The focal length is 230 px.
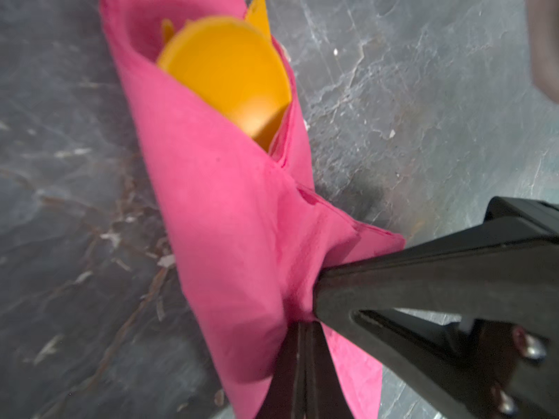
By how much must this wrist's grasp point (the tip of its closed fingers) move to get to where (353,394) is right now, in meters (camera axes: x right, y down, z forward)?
(0.027, 0.037, 0.019)

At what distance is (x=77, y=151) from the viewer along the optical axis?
6.4 centimetres

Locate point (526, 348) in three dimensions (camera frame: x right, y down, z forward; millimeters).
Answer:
(65, 34, 56)

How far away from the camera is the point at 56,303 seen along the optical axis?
0.068m

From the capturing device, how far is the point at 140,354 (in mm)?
78

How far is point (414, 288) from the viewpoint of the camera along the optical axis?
7.0cm

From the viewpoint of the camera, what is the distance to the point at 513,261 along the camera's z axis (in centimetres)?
6.0

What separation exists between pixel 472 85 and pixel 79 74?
0.199 metres

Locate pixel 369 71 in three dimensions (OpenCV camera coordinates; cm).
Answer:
(4.1, -5.9, 10.1)

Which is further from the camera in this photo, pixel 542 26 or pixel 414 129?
pixel 414 129

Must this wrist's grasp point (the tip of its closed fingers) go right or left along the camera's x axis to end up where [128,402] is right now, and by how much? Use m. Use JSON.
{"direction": "left", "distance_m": 0.055}

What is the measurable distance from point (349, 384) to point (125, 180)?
4.79 inches

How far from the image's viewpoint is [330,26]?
0.089 metres

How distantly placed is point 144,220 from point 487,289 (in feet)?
0.319

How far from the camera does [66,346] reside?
0.070m

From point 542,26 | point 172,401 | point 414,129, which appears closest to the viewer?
point 542,26

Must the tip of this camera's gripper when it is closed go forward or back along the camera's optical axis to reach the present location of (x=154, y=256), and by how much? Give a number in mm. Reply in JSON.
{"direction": "back", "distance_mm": 19}

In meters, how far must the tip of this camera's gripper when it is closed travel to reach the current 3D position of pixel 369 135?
0.089

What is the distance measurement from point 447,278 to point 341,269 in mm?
35

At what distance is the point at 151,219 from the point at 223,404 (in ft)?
0.235

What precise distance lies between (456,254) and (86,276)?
4.35 inches

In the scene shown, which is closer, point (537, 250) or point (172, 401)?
point (537, 250)

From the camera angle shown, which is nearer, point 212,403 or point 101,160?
point 101,160

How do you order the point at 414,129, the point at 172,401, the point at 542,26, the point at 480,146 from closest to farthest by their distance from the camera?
the point at 542,26 → the point at 172,401 → the point at 414,129 → the point at 480,146

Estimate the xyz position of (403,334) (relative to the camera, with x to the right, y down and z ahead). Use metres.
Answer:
(0.049, 0.046, 0.088)

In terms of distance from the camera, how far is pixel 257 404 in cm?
8.2

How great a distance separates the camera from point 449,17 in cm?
12.1
